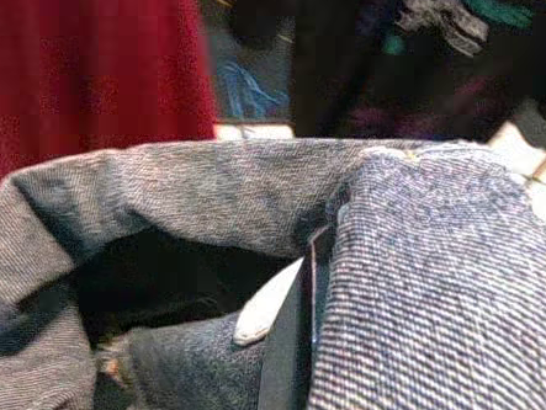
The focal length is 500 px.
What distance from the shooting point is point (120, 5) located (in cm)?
29.4

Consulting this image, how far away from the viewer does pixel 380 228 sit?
81 mm

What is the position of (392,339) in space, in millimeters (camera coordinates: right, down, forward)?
(17, 19, 69)

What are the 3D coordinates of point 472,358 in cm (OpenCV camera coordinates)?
(2.7, 2.1, 6.7)

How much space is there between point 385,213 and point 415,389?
29 millimetres

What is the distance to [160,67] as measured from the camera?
326mm

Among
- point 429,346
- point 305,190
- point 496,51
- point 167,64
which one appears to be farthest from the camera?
point 496,51

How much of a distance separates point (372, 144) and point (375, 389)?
0.078 meters

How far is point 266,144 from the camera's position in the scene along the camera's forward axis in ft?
0.462

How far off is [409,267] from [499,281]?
0.014 metres

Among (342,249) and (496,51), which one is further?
(496,51)

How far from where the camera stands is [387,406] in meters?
0.066

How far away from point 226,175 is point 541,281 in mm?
92

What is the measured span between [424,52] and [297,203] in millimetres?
473

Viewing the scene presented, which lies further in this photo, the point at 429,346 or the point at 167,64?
the point at 167,64

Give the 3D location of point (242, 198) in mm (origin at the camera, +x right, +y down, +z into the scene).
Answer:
(-9, -2, 139)

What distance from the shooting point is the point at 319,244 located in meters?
0.088

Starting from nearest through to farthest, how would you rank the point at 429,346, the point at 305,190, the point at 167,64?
the point at 429,346 → the point at 305,190 → the point at 167,64

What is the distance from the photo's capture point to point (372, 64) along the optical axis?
0.565 m

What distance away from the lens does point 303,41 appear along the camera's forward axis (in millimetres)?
574

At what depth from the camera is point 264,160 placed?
13.6 cm

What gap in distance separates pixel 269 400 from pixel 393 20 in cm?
51.7
